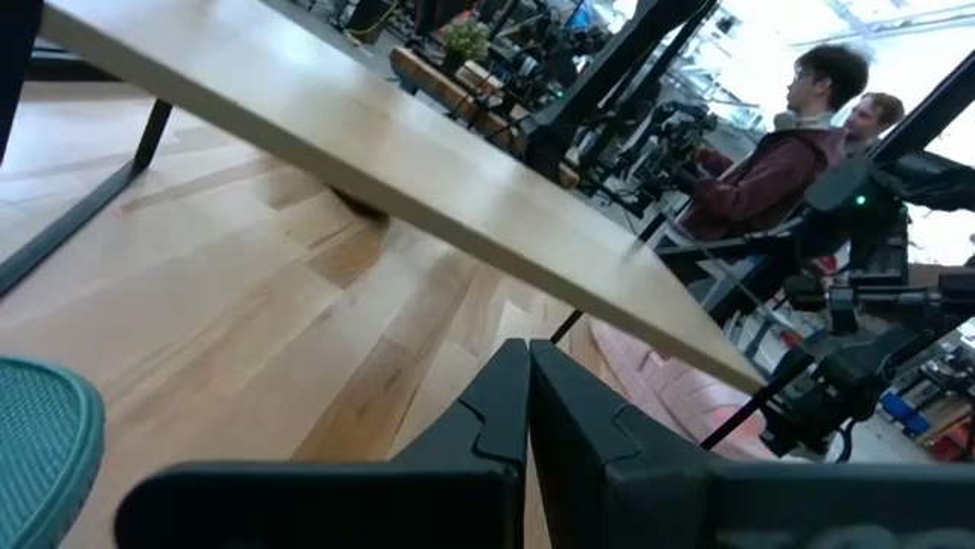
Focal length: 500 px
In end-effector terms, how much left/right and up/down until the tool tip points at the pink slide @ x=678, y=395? 179 mm right, 226 mm down
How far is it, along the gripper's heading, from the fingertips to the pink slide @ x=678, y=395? 332 mm
